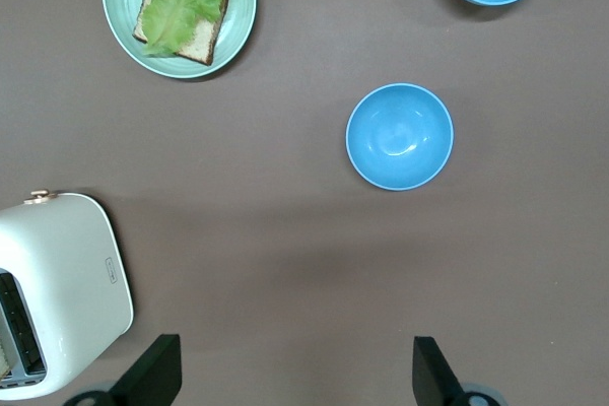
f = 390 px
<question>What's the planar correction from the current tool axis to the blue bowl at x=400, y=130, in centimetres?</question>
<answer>right 11.3 cm and up 11.8 cm</answer>
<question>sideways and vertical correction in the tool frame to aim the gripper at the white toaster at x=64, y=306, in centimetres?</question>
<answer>left 29.4 cm and down 9.2 cm</answer>
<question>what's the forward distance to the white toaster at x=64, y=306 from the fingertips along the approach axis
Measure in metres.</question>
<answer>roughly 0.285 m</answer>
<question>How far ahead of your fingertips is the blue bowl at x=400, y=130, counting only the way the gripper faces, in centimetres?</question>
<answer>roughly 38.0 cm</answer>
